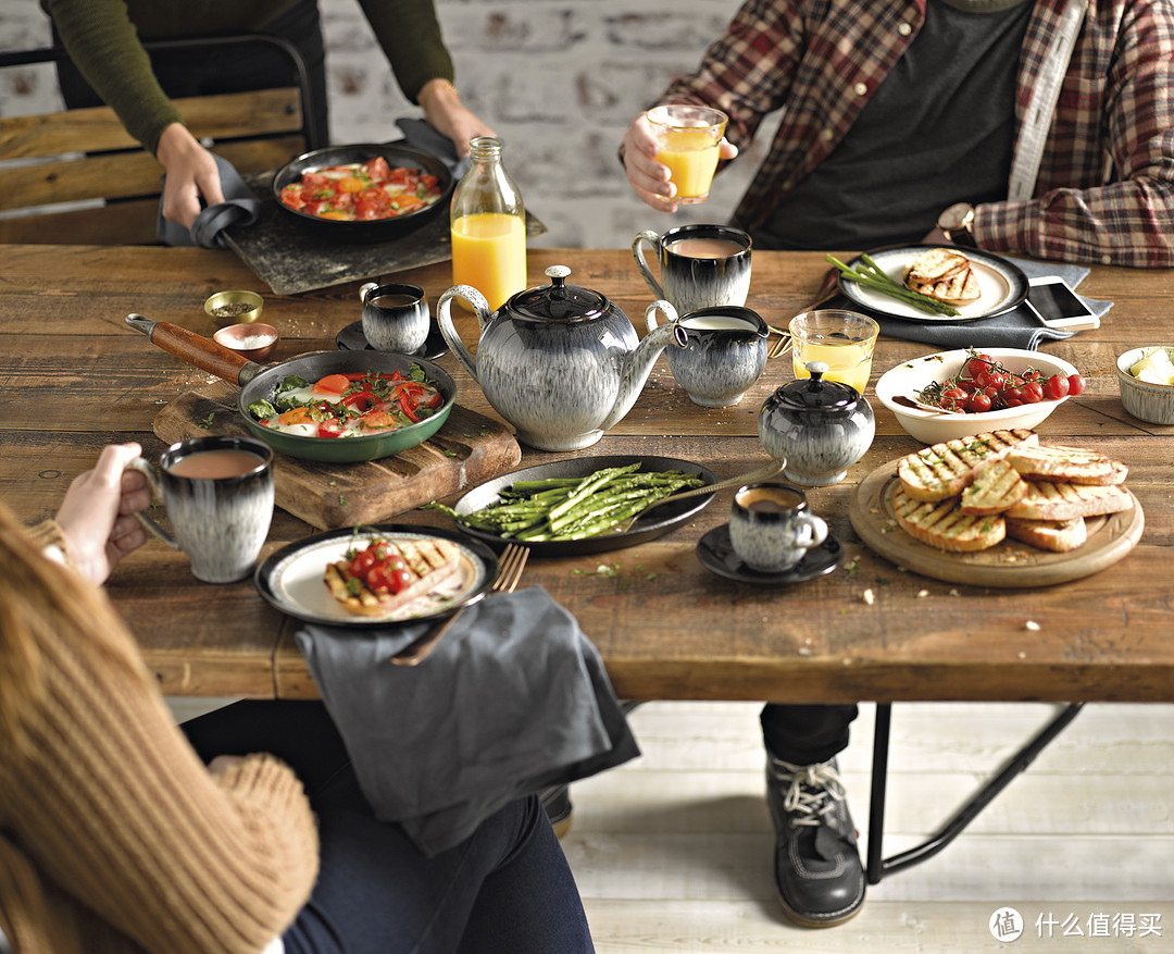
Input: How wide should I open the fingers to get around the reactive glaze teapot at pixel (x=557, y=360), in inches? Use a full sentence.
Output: The breadth of the reactive glaze teapot at pixel (x=557, y=360) is about 8.4 in.
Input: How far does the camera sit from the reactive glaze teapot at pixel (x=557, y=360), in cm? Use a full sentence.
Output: The reactive glaze teapot at pixel (x=557, y=360) has a depth from the camera of 166.2 cm.
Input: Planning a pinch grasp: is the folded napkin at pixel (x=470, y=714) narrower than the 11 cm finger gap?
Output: Nope
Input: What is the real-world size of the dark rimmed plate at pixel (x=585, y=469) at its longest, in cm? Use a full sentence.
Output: At full length, the dark rimmed plate at pixel (x=585, y=469) measures close to 24.7 cm.
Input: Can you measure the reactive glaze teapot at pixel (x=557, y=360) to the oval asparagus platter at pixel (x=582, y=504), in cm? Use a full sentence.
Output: Taking depth into account, the reactive glaze teapot at pixel (x=557, y=360) and the oval asparagus platter at pixel (x=582, y=504) are 15.3 cm apart.
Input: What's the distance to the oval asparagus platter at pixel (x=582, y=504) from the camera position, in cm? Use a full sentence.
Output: The depth of the oval asparagus platter at pixel (x=582, y=504) is 161.4 cm.
